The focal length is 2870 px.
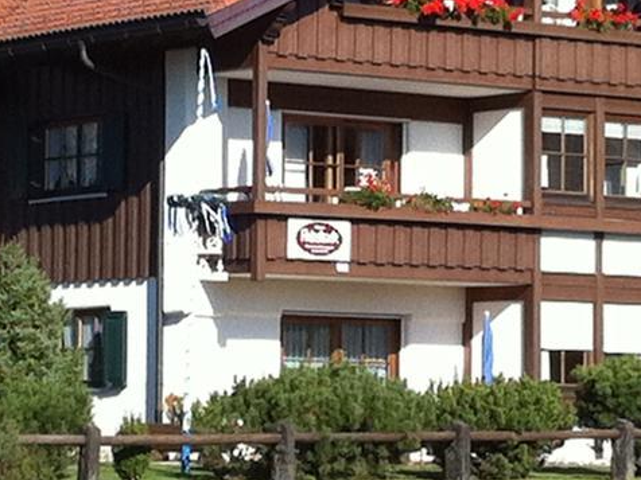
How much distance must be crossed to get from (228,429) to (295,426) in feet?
2.71

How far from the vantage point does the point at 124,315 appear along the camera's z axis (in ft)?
128

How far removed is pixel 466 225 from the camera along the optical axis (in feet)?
129

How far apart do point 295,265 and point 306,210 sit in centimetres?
74

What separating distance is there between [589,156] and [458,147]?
1.90m

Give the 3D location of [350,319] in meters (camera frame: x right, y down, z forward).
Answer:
(0.43, 1.12, 40.46)

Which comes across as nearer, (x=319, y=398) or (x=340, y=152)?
(x=319, y=398)

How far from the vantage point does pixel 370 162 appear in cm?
4077

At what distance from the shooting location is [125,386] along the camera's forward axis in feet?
128

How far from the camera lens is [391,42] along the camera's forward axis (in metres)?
38.6

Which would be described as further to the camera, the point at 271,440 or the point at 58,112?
the point at 58,112

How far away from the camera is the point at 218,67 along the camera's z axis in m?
37.6

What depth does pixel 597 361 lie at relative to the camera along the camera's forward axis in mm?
40641

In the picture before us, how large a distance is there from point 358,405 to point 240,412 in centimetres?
137

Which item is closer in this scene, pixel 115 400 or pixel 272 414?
pixel 272 414

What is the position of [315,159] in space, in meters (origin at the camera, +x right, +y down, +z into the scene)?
(-0.07, -1.14, 40.36)

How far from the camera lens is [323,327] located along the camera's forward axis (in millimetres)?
40334

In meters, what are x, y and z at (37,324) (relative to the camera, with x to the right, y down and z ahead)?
(-3.52, 1.05, 35.72)

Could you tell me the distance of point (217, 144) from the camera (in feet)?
125

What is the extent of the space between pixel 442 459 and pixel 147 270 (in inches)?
265

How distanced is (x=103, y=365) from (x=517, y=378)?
5678 millimetres
